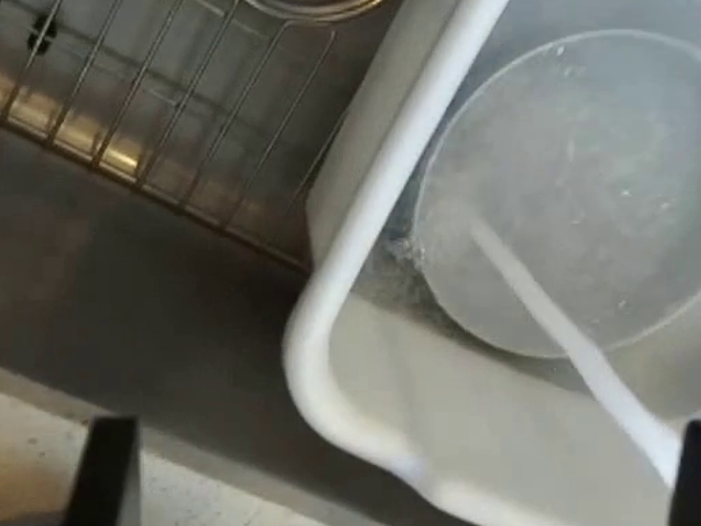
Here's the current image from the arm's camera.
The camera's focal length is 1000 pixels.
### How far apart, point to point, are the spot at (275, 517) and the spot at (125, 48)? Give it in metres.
It's about 0.275 m.

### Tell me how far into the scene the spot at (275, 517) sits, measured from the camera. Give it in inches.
The spot at (275, 517) sits about 15.4 in away.

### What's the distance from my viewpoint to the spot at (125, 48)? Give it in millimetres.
Its depth is about 534 mm.

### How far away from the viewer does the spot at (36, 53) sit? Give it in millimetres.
Its depth is about 523 mm.

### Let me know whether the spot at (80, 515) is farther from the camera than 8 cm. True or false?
True

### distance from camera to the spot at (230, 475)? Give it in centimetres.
Roughly 38.9 cm from the viewpoint.

